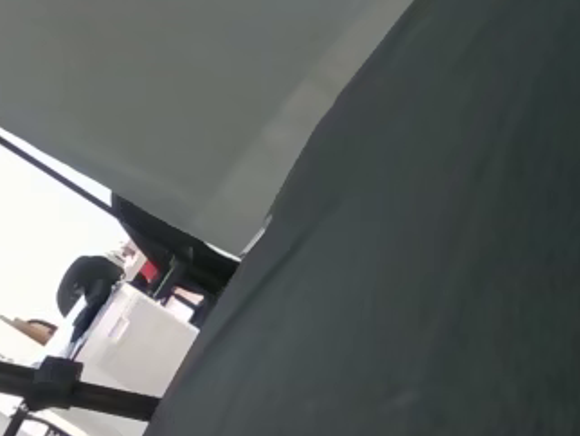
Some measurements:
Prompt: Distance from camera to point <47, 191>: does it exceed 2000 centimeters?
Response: nope

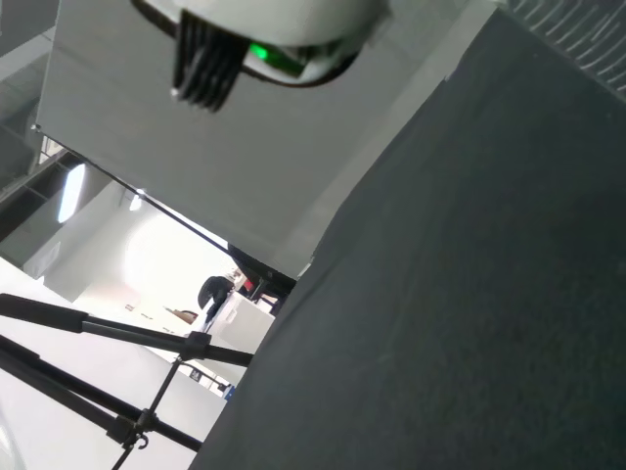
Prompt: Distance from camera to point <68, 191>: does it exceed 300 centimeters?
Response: yep

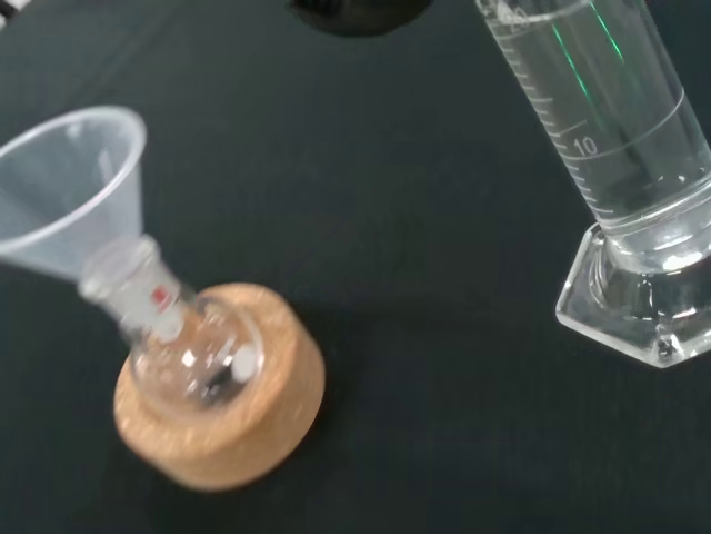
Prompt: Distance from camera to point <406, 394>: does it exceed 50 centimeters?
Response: nope

